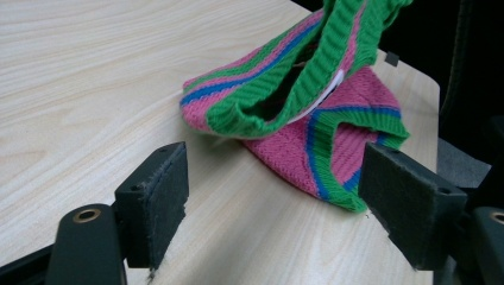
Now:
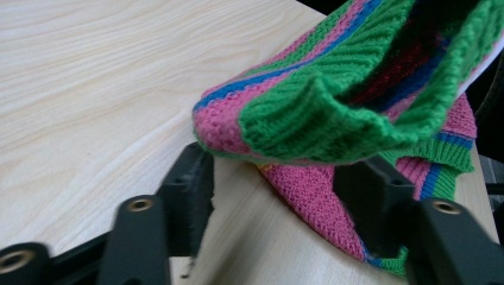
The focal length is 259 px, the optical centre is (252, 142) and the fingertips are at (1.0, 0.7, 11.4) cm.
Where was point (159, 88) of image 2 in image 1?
[171, 68]
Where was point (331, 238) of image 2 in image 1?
[292, 178]
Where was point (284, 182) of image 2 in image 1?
[255, 141]
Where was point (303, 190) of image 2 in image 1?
[270, 146]
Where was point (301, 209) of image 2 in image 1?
[269, 158]
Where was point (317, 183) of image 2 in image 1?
[280, 142]
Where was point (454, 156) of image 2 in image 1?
[391, 124]
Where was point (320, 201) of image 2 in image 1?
[283, 154]
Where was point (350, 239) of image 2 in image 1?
[306, 178]
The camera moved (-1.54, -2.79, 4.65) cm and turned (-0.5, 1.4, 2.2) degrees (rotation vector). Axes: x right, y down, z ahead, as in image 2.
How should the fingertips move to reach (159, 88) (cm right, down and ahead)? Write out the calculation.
Match in image 1: (171, 68)
Lens distortion: small
Corrected for the turn = (171, 68) rotated by (0.5, -1.4, -2.2) degrees = (161, 68)
Shift in y = 68 − 88 = -20 px
Pixels from centre = 68 − 142 = -74 px
Depth = (focal length × move down − pixels from centre × move ahead) / shift = (259 × (-2.79) − (-74) × 4.65) / (-20) = (-722.61 − (-344.1)) / (-20) = -378.51 / (-20) = 18.9 cm
Right of the camera = (x − centre x) × depth / focal length = (159 − 252) × 18.9 / 259 = -6.8 cm
Down from the camera = (y − centre y) × depth / focal length = (88 − 142) × 18.9 / 259 = -3.9 cm
Offset = (right, down, depth) − fingertips = (-6.8, -3.9, 18.9) − (1.0, 0.7, 11.4) = (-7.8, -4.6, 7.5) cm
Is that point where the fingertips would close? no
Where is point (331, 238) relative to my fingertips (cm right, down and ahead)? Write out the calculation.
Match in image 1: (292, 178)
Lens distortion: small
Corrected for the turn = (292, 178) rotated by (0.5, -1.4, -2.2) degrees = (287, 174)
Shift in y = 174 − 238 = -64 px
Pixels from centre = 174 − 142 = 32 px
Depth = (focal length × move down − pixels from centre × move ahead) / shift = (259 × (-2.79) − 32 × 4.65) / (-64) = (-722.61 − 148.8) / (-64) = -871.41 / (-64) = 13.6 cm
Right of the camera = (x − centre x) × depth / focal length = (331 − 252) × 13.6 / 259 = 4.1 cm
Down from the camera = (y − centre y) × depth / focal length = (238 − 142) × 13.6 / 259 = 5.0 cm
Offset = (right, down, depth) − fingertips = (4.1, 5.0, 13.6) − (1.0, 0.7, 11.4) = (3.1, 4.3, 2.2) cm
Is that point where the fingertips would close? no
